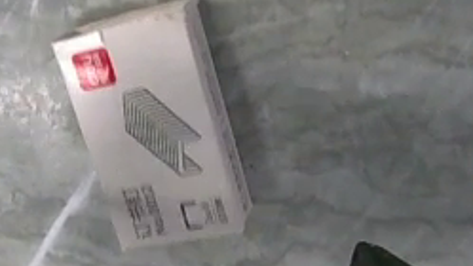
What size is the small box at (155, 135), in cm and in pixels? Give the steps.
Physical size ≈ 5.4 cm
Endpoints: (123, 16), (184, 239)
Size in the image = sqrt((184 - 123)^2 + (239 - 16)^2) = 231 px
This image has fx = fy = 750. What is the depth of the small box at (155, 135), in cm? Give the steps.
Depth = focal length * physical size / size in the image = 750 * 5.4 / 231 = 17.5 cm
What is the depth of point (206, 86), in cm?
16.3
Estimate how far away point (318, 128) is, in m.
0.18
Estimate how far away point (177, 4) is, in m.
0.16
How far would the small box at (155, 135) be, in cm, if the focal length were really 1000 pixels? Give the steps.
Depth = focal length * physical size / size in the image = 1000 * 5.4 / 231 = 23.4 cm
